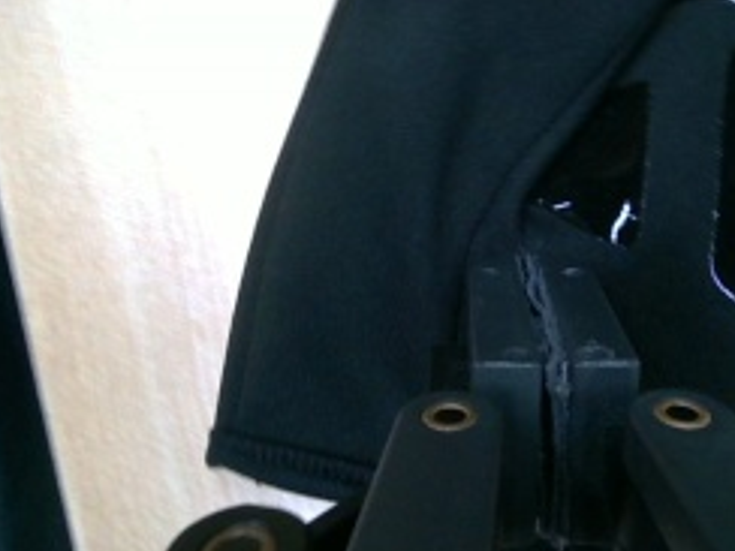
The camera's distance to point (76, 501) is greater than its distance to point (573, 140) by 3.9 centimetres.
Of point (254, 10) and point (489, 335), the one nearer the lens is point (489, 335).
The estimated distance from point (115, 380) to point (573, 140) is 9.7 centimetres.
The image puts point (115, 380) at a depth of 13.5 centimetres.
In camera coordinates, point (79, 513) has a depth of 13.4 centimetres.
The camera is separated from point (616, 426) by 7.2 centimetres.
